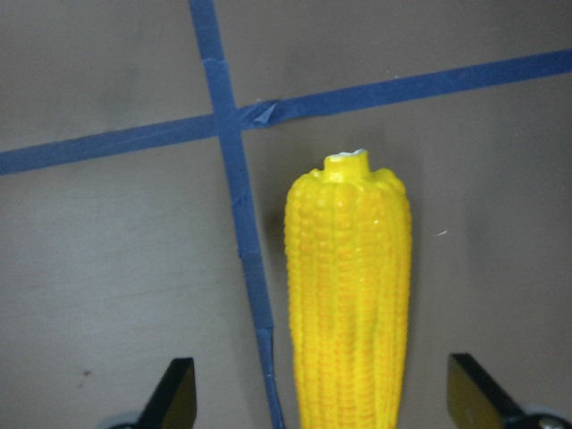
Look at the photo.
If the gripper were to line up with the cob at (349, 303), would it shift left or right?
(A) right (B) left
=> (A)
